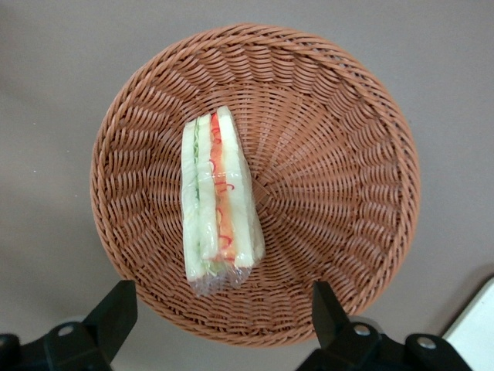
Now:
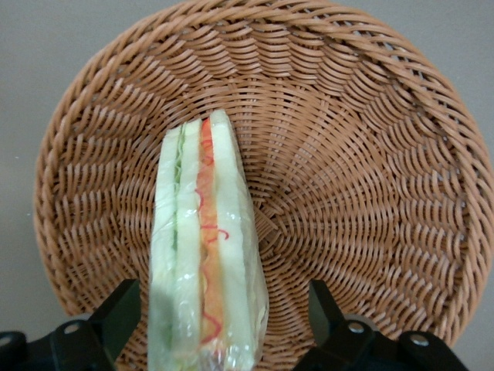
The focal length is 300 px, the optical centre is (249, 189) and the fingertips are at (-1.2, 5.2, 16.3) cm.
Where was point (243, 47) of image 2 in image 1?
[239, 61]
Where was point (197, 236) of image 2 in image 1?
[213, 189]
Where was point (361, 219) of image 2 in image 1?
[331, 183]
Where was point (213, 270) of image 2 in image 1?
[225, 208]
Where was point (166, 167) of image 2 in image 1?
[187, 147]
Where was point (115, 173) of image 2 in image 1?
[145, 158]
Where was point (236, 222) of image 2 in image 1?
[239, 178]
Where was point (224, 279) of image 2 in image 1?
[232, 212]
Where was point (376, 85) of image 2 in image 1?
[332, 84]
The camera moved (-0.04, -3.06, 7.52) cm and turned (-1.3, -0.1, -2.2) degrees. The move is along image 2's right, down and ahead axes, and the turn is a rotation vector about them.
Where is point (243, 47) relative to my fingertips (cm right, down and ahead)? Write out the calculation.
In image 1: (239, 61)
Lens distortion: small
Without the rotation = (239, 61) rotated by (1.3, 0.1, 2.2) degrees = (245, 53)
Parallax in y = 53 - 47 = 6 px, too small to triangulate
Depth by eye: about 18.4 cm
Right of the camera = (x - centre x) * depth / focal length = (243 - 249) * 18.4 / 300 = -0.4 cm
Down from the camera = (y - centre y) * depth / focal length = (47 - 189) * 18.4 / 300 = -8.7 cm
Offset = (right, down, depth) - fingertips = (-0.4, -8.7, 18.4) - (-1.2, 5.2, 16.3) = (0.8, -13.9, 2.1) cm
Between the fingers? no
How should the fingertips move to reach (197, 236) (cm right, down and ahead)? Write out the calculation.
In image 1: (213, 189)
Lens distortion: small
Without the rotation = (213, 189) rotated by (1.3, 0.1, 2.2) degrees = (214, 181)
Parallax in y = 181 - 236 = -55 px
Pixels from centre = 181 - 189 = -8 px
Depth = (focal length * move down - pixels from centre * move ahead) / parallax = (300 * (-3.06) - (-8) * 7.52) / (-55) = (-918 - (-60.16)) / (-55) = -857.84 / (-55) = 15.6 cm
Right of the camera = (x - centre x) * depth / focal length = (197 - 249) * 15.6 / 300 = -2.7 cm
Down from the camera = (y - centre y) * depth / focal length = (236 - 189) * 15.6 / 300 = 2.4 cm
Offset = (right, down, depth) - fingertips = (-2.7, 2.4, 15.6) - (-1.2, 5.2, 16.3) = (-1.5, -2.8, -0.7) cm
Between the fingers? no
